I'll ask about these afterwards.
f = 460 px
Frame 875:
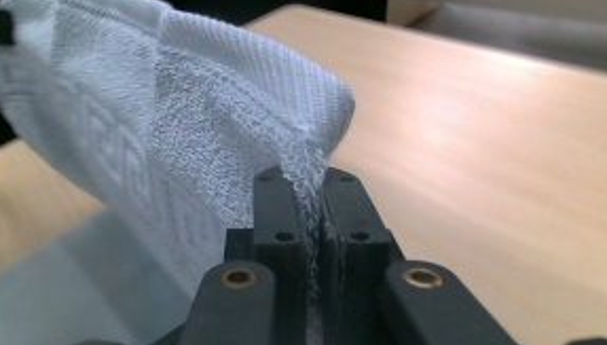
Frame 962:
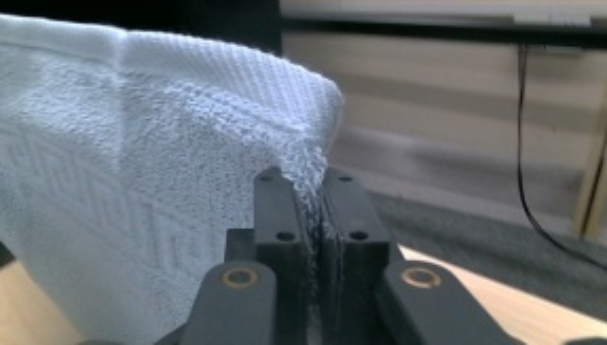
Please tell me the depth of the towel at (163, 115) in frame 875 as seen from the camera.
The towel at (163, 115) in frame 875 sits 16.3cm from the camera.
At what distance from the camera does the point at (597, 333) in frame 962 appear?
The point at (597, 333) in frame 962 lies at roughly 42.6cm from the camera.
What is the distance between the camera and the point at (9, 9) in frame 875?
From where the picture was taken, the point at (9, 9) in frame 875 is about 27.2cm away.
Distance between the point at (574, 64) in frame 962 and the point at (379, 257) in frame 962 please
Going straight from the point at (574, 64) in frame 962 to the point at (379, 257) in frame 962 covers 140.4cm.
